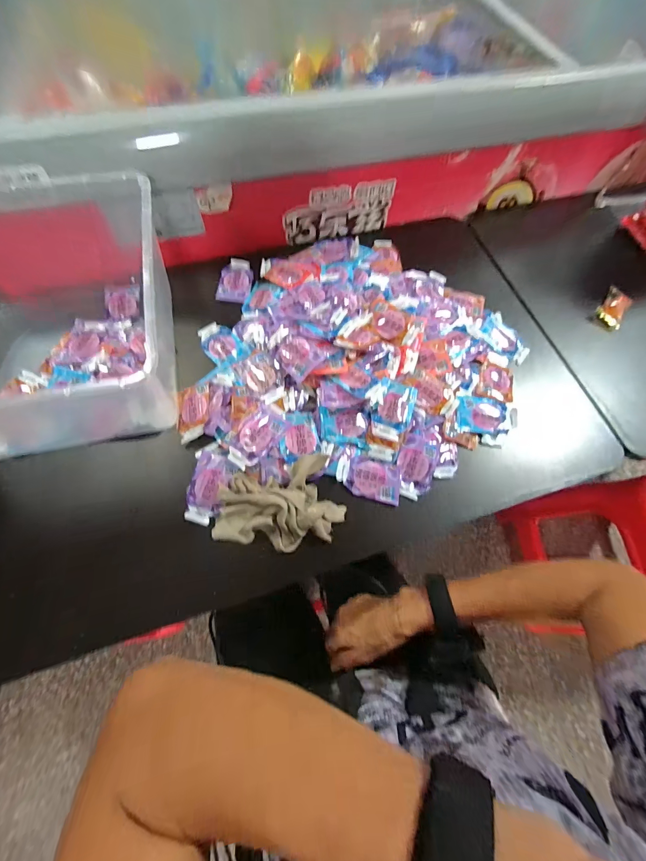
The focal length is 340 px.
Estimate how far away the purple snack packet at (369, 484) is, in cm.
40.8
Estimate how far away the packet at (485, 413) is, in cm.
44.2
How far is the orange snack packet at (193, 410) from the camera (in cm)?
42.7
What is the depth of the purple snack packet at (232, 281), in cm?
53.0
